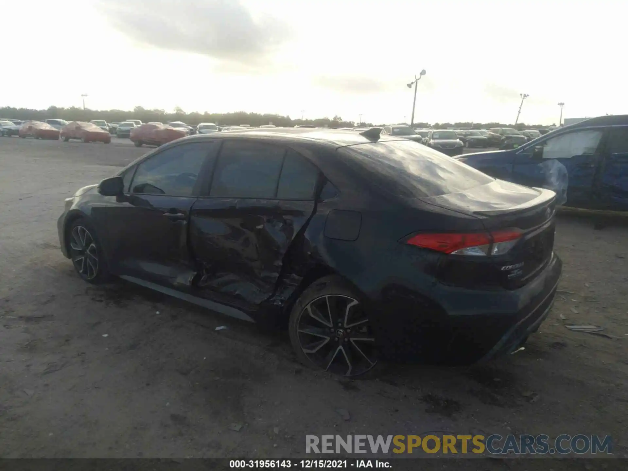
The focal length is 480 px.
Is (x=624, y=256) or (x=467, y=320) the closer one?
(x=467, y=320)

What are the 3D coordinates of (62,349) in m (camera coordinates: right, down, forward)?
(-1.94, 0.88, 3.74)

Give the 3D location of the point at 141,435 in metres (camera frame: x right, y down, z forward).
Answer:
(-0.98, 1.14, 2.76)

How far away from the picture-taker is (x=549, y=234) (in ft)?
11.1

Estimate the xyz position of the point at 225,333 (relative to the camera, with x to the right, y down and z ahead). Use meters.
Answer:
(-0.73, 0.81, 4.02)

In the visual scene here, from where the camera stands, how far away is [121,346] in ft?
12.4

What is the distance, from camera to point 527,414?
2.92 m

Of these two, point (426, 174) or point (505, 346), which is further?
point (426, 174)

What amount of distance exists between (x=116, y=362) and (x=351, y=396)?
1.74m

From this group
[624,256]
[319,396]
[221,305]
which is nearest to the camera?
[319,396]

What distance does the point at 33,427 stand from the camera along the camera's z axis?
9.27 feet

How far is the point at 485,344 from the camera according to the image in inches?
112

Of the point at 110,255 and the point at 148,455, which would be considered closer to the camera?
the point at 148,455

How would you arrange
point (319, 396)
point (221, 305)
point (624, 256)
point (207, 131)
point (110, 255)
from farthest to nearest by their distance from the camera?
point (207, 131)
point (624, 256)
point (110, 255)
point (221, 305)
point (319, 396)

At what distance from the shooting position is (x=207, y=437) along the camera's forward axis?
9.01ft

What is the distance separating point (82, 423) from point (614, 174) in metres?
7.95

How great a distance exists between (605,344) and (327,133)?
2761 mm

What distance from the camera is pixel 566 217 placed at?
28.3 ft

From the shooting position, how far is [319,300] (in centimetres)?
326

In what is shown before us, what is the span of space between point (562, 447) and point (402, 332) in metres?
1.04

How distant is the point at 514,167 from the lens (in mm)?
8203

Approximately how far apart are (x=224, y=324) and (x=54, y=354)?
4.28ft

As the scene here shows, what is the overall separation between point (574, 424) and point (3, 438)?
3.27m
